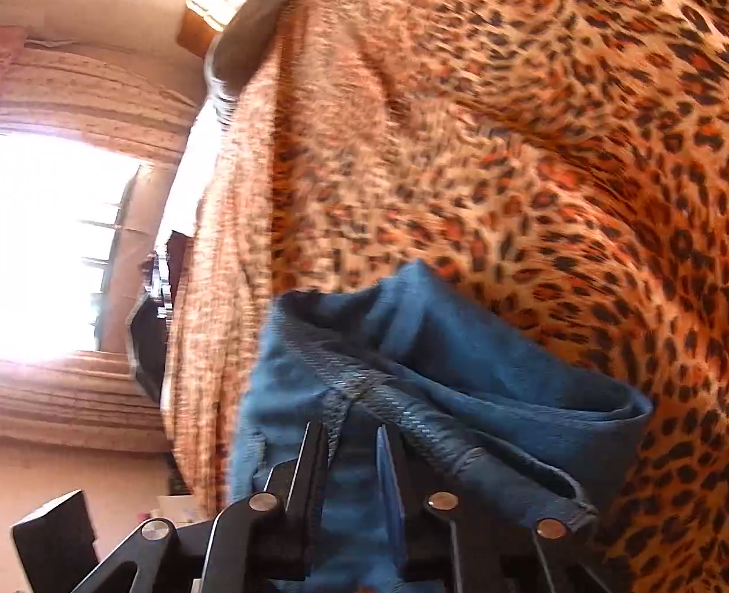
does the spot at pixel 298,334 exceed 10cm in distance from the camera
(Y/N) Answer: Y.
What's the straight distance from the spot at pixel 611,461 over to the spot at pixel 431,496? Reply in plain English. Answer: That's roughly 5.7cm.
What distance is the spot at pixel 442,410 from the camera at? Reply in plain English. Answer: About 11.5cm.
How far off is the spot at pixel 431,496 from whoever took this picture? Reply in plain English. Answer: Approximately 7.2cm.
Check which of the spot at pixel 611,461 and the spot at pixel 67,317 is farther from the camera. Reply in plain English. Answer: The spot at pixel 67,317 is farther.
